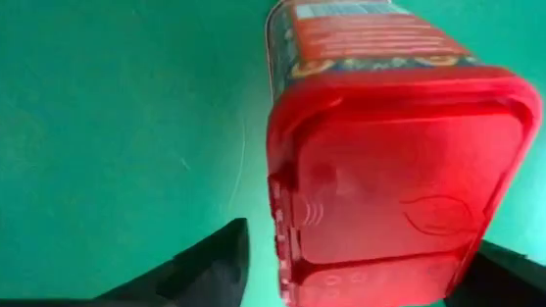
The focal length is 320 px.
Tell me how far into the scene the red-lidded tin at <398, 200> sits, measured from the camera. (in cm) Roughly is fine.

6 centimetres.

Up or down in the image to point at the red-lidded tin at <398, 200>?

Up.

